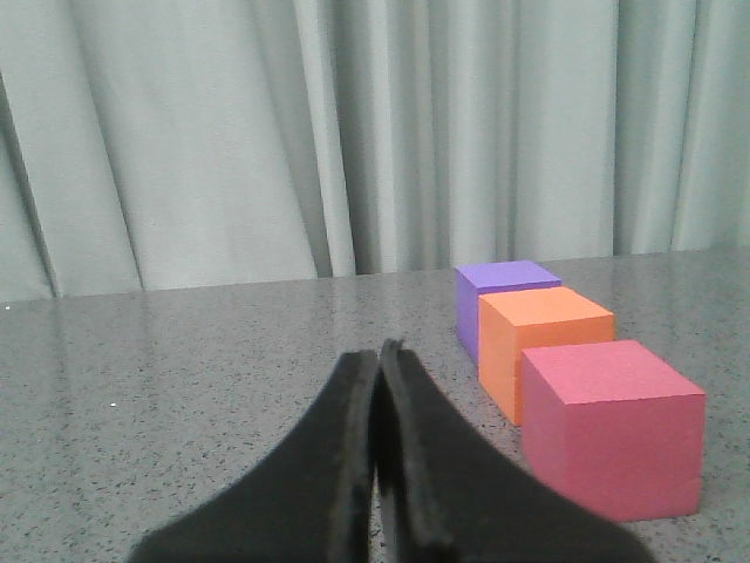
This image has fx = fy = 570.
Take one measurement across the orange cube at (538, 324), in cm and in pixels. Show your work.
Actual size ≈ 8.2 cm
Edge pixels: (480, 378), (574, 292)
Apparent size = sqrt((574 - 480)^2 + (378 - 292)^2) = 127 px
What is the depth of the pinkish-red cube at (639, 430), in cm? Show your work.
Actual size ≈ 8.1 cm
Edge pixels: (523, 429), (703, 432)
Apparent size = sqrt((703 - 523)^2 + (432 - 429)^2) = 180 px
Distance from the camera = focal length * actual size / apparent size = 570 * 8.1 / 180 = 25.6 cm
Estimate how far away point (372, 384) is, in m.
0.104
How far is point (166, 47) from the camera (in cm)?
59.9
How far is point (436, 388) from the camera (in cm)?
9.9
